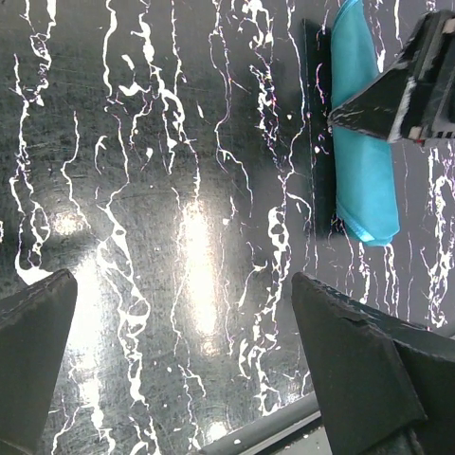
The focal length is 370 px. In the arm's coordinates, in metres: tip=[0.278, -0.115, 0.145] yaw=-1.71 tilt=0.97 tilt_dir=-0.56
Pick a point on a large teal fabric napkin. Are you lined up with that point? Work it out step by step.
Large teal fabric napkin: pixel (367, 209)
Going straight down, the gripper lands at: (91, 254)
Offset right in the image ≈ 0.259 m
Offset up in the image ≈ 0.039 m
Image right, in the arm's axes = (cos(yaw), sin(yaw)) = (cos(-1.71), sin(-1.71)) = (-0.139, -0.990)
Image up, in the arm's axes = (-sin(yaw), cos(yaw)) = (0.990, -0.139)
Move = offset right × image right + offset up × image up = 0.259 × (-0.139, -0.990) + 0.039 × (0.990, -0.139) = (0.003, -0.262) m
Goal = tip + move = (0.278, -0.115) + (0.003, -0.262) = (0.281, -0.377) m
Length of the move = √(0.003² + (-0.262)²) = 0.262 m
Lined up (within 0.02 m)? 0.262 ≥ 0.02, so no
